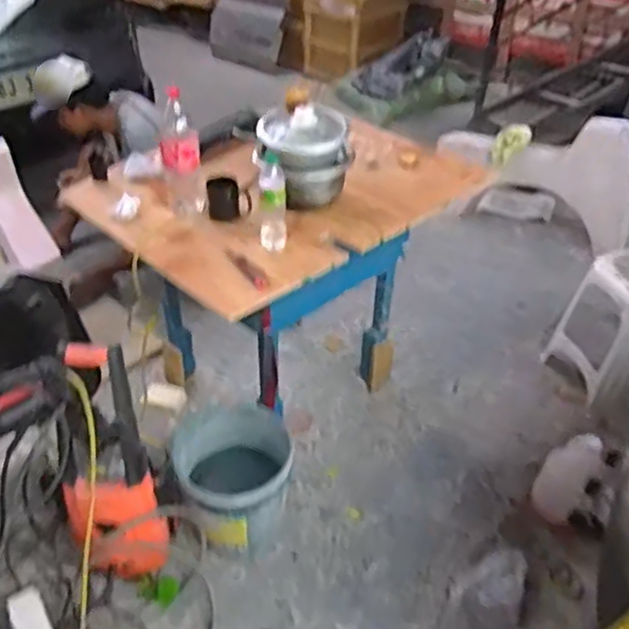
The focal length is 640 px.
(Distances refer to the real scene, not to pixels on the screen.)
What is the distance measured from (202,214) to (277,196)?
0.296 m

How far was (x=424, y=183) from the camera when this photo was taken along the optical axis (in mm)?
1751

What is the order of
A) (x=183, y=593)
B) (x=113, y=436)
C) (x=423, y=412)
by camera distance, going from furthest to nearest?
(x=423, y=412) > (x=183, y=593) > (x=113, y=436)

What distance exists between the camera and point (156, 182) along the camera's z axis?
1770mm

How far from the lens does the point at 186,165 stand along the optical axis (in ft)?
5.121

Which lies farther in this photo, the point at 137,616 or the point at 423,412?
the point at 423,412

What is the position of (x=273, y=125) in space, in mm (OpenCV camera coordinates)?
(-110, -474, 1673)

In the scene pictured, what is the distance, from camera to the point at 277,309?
1574 millimetres

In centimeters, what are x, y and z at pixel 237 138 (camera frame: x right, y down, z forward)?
(-23.6, -51.6, 194.3)

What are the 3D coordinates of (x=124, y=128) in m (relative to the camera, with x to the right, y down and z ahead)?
(-0.736, -0.707, 2.482)

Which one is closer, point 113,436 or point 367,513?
point 113,436

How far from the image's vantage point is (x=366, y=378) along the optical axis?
2.124 meters

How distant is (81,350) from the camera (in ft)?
4.484

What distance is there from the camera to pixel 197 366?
7.132 feet

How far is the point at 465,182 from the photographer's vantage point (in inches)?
72.47

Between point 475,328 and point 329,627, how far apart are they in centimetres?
133.5

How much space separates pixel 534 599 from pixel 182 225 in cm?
133.0

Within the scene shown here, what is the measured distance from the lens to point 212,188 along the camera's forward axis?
1631 mm

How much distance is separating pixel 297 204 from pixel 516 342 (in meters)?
1.165

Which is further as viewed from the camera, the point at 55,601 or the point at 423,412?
the point at 423,412

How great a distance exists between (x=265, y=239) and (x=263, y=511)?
2.284 ft

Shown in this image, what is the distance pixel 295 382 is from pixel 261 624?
2.885 ft

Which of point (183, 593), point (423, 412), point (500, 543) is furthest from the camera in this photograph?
point (423, 412)
